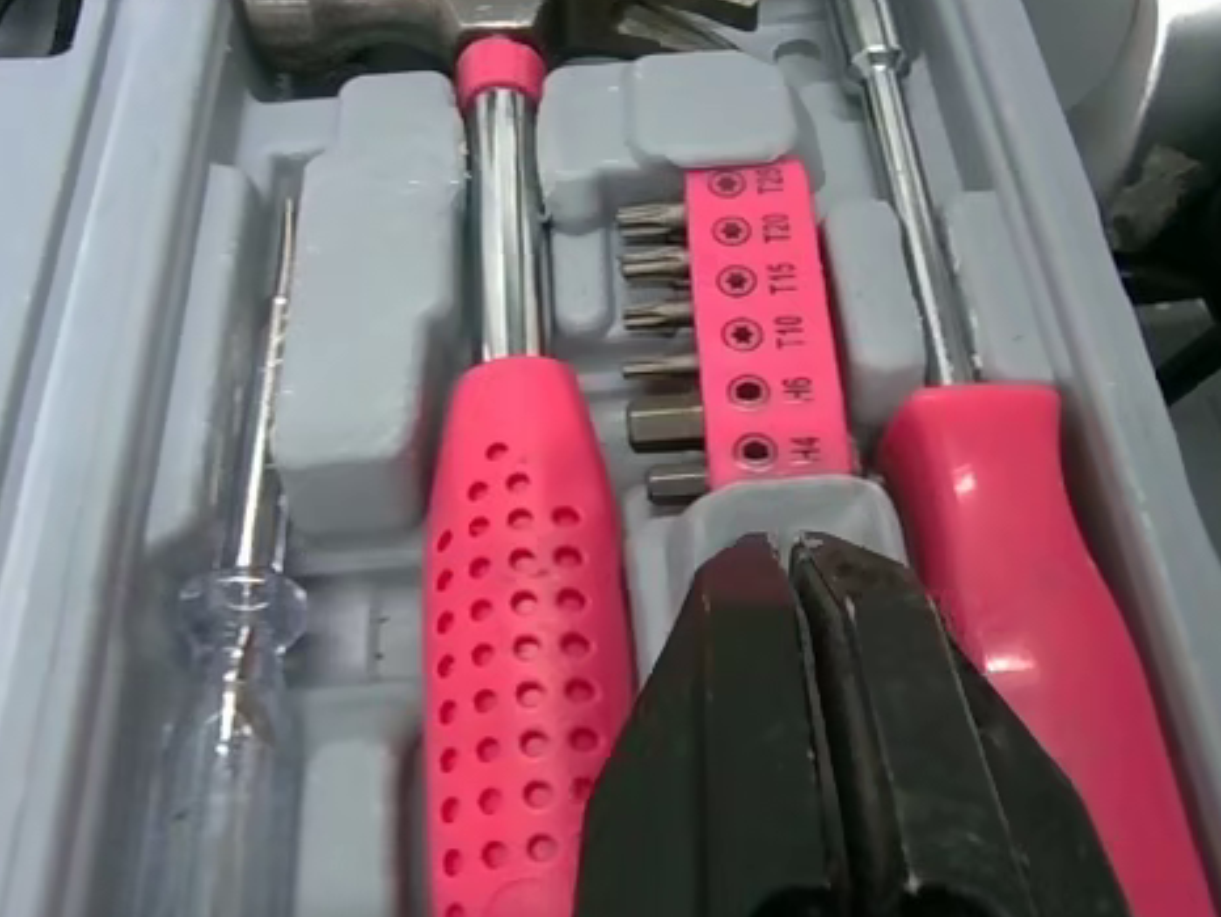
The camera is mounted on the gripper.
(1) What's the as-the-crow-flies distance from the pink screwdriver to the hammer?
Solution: 49 mm
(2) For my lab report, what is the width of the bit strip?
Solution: 15 mm
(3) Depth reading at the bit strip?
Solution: 117 mm
